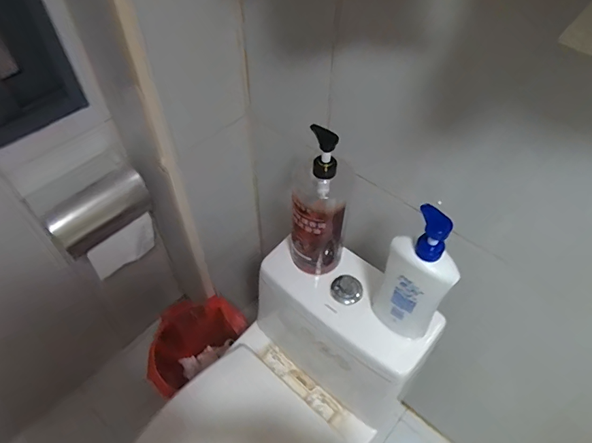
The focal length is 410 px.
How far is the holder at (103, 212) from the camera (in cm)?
91.8
